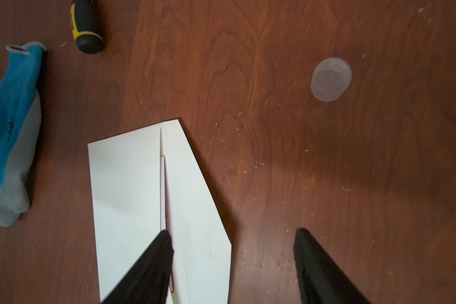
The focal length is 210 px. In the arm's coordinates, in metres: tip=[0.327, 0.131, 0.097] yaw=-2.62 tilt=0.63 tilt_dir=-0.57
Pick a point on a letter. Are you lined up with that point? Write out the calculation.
Letter: pixel (166, 205)
Where the gripper would land if it went straight down: (263, 194)
Error right in the picture: about -0.096 m
Error up in the picture: about -0.016 m
Picture right, in the arm's axes = (cos(yaw), sin(yaw)) = (cos(-2.62), sin(-2.62)) = (-0.867, -0.498)
Picture up, in the arm's axes = (-sin(yaw), cos(yaw)) = (0.498, -0.867)
Move = error right * picture right + error up * picture up = -0.096 * (-0.867, -0.498) + (-0.016) * (0.498, -0.867) = (0.075, 0.062) m
Target = tip + move = (0.327, 0.131) + (0.075, 0.062) = (0.402, 0.193) m
Length of the move = sqrt(0.075^2 + 0.062^2) = 0.097 m
Lined up (within 0.02 m)? 0.097 >= 0.02, so no
